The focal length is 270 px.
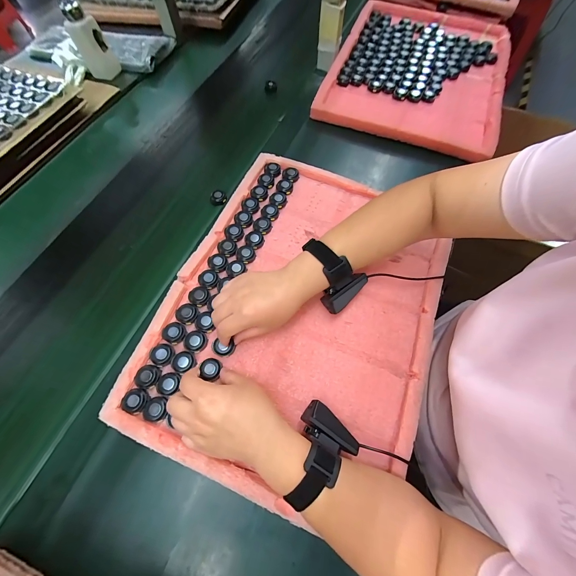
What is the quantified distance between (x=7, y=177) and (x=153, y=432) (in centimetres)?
63.2

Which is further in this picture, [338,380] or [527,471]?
[338,380]

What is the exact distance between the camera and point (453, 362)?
1.044ft

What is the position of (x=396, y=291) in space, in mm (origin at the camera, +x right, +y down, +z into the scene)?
(170, 5, 418)

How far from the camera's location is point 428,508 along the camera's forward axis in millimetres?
275

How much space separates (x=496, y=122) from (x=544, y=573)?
696 mm

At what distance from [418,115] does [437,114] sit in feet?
0.136

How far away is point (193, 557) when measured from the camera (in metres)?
0.298

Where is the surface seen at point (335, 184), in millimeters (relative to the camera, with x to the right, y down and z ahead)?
(89, -195, 502)

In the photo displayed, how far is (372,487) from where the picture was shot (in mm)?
262

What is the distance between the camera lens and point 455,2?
0.770 metres

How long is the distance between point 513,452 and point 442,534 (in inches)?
4.28

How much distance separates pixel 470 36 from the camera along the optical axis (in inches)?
27.98

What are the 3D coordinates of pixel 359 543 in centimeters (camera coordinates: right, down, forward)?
(6.7, 24.0, 25.0)

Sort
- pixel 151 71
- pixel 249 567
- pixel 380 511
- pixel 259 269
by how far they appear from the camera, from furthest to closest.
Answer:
1. pixel 151 71
2. pixel 259 269
3. pixel 249 567
4. pixel 380 511

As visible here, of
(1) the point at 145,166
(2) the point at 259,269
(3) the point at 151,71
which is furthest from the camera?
(3) the point at 151,71

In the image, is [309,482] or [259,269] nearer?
[309,482]

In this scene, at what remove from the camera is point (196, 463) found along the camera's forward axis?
30.8cm

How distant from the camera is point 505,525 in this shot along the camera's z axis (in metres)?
0.219

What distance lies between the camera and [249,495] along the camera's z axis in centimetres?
29.8

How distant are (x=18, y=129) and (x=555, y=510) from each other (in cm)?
94.8

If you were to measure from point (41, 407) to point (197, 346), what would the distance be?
27.2cm

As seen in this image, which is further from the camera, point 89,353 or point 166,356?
point 89,353
